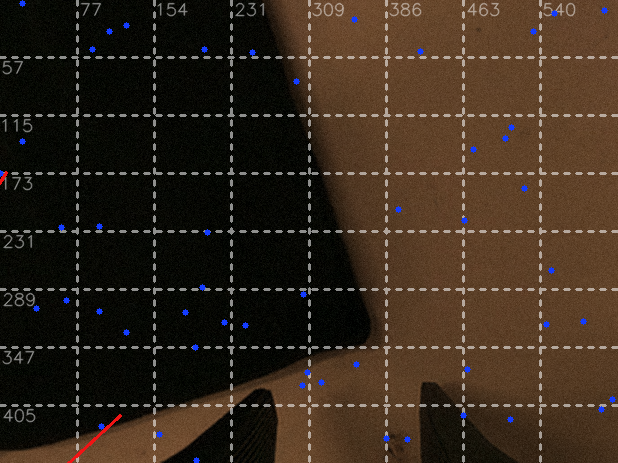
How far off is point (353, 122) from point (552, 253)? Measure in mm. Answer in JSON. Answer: {"estimate_mm": 54}
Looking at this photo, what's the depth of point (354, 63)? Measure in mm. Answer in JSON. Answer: {"estimate_mm": 158}
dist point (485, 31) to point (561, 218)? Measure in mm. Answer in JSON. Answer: {"estimate_mm": 39}
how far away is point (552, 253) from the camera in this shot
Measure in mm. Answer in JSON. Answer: {"estimate_mm": 132}
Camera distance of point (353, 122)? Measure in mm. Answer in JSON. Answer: {"estimate_mm": 159}
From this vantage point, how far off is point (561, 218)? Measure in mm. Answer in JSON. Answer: {"estimate_mm": 130}
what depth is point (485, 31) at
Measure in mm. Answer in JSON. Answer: {"estimate_mm": 138}
